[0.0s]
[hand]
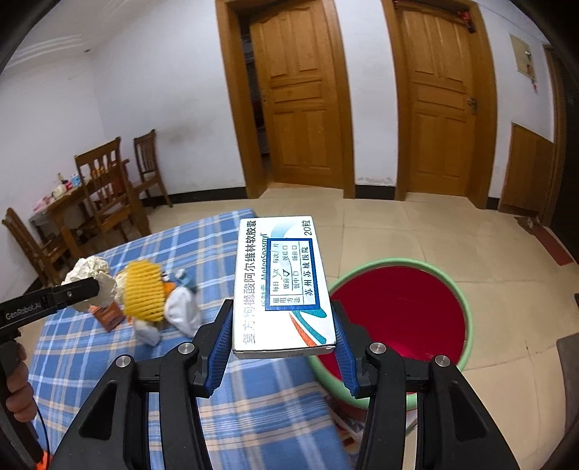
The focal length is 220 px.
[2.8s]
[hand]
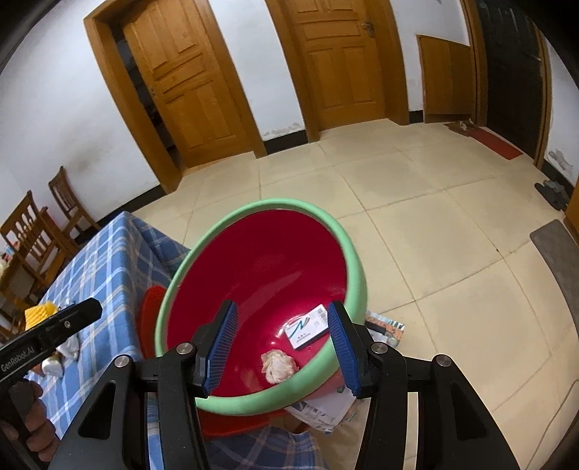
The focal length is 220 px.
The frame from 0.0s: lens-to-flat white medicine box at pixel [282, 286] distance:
11.1cm.
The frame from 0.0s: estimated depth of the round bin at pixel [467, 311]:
21.9cm.
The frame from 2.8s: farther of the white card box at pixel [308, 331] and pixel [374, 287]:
Pixel [374, 287].
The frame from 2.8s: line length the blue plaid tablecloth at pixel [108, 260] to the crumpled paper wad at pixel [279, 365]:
34.8cm.
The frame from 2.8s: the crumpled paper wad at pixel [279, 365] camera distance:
34.4cm.
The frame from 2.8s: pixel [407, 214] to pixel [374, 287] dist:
41.9cm.
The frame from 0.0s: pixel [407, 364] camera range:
6.7cm.
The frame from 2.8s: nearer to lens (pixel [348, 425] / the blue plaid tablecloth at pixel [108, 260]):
The blue plaid tablecloth at pixel [108, 260].
